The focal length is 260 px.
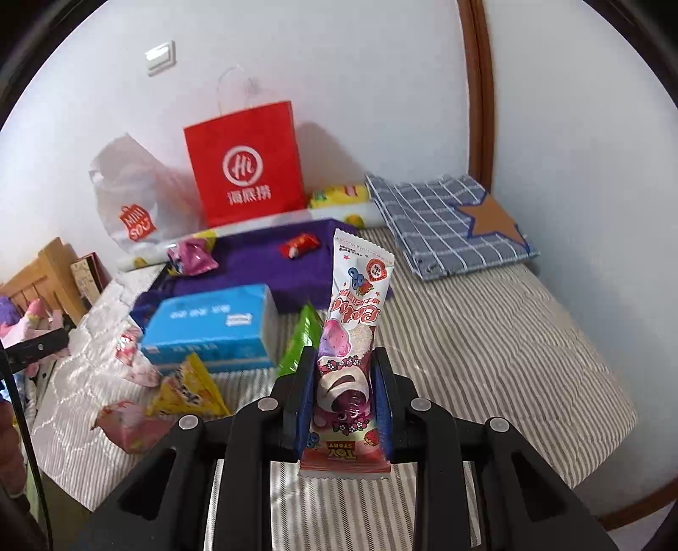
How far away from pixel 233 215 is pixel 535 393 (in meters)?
0.601

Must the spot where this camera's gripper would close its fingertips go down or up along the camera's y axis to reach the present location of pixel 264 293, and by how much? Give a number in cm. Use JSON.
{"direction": "up", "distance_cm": 3.1}

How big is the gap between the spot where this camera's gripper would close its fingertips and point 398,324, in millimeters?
183

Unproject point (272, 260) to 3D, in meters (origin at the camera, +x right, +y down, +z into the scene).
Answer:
(-0.122, -0.049, 0.433)

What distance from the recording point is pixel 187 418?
0.205 ft

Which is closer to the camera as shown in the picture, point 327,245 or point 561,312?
point 561,312

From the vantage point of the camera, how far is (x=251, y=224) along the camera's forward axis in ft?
1.574

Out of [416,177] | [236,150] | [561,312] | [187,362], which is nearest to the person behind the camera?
[187,362]

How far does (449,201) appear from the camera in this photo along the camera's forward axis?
0.498 meters

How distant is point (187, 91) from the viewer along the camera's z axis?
1.349 ft

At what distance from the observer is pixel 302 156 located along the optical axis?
56.9 cm

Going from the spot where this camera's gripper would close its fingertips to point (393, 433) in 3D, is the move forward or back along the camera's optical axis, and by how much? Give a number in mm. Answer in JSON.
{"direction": "back", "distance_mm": 62}

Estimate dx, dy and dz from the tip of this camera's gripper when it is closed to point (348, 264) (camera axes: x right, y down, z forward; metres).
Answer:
(0.001, -0.048, -0.008)

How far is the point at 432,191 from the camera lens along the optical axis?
515mm

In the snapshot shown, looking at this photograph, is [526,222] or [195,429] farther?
[526,222]

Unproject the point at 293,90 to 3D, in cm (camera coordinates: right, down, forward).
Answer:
(-11.7, -45.7, 46.8)

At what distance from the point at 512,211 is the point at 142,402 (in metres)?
0.787

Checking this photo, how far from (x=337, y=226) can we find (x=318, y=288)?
180mm

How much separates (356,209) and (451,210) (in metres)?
0.193

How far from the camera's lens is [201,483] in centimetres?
4.7

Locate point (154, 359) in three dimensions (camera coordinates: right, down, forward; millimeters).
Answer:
(-215, 80, 229)

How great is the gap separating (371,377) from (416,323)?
0.211 meters

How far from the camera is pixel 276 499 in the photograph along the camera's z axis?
6.04 inches

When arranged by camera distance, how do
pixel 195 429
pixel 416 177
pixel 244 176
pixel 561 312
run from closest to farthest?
1. pixel 195 429
2. pixel 561 312
3. pixel 244 176
4. pixel 416 177

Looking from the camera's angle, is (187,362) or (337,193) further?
(337,193)

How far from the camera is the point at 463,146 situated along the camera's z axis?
578 mm

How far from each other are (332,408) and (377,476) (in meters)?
0.036
